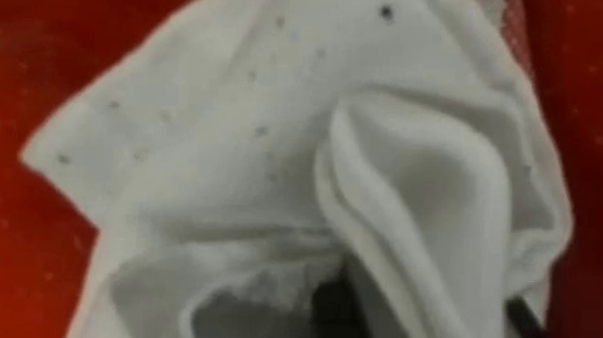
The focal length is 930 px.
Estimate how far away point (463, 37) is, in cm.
14.2
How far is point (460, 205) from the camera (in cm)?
13.7
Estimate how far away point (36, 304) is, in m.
0.184
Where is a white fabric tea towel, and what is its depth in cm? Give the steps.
Pixel: (313, 131)
Opposite edges: (42, 173), (560, 169)
Span in pixels = sqrt((560 - 42)^2 + (173 - 169)^2) = 518 px
True span: about 8.9 cm
Distance = focal length * true span / span in pixels = 930 * 8.9 / 518 = 16.0 cm
